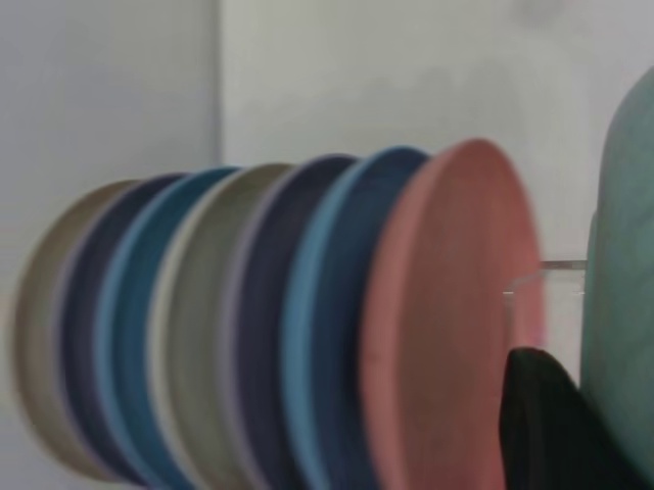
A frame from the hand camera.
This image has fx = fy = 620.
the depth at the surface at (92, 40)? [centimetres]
46.4 cm.
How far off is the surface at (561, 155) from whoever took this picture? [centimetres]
I'd say 37.2 cm.
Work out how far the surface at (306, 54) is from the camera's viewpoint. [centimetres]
About 48.8 cm.
